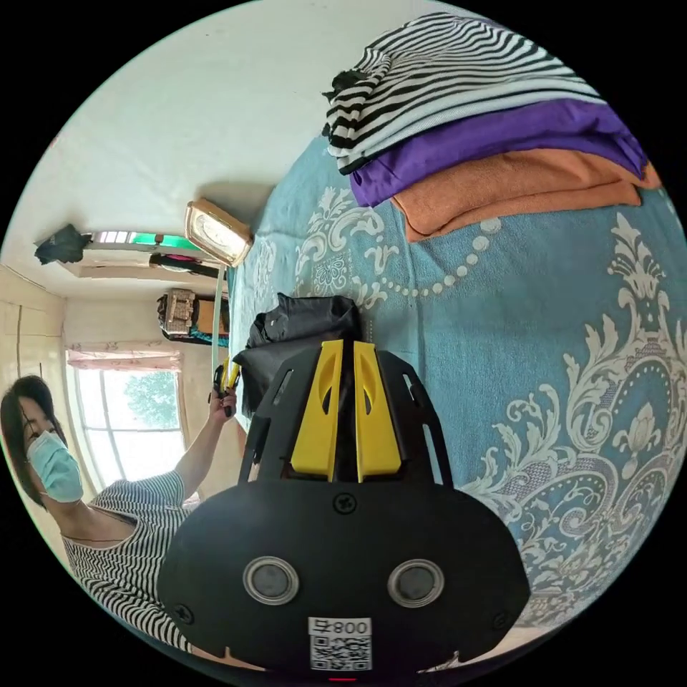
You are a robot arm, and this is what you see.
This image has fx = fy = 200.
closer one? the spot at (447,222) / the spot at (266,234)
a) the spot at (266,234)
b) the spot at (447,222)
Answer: b
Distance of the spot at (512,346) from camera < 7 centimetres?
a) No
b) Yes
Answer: a
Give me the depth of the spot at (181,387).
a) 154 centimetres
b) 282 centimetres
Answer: b
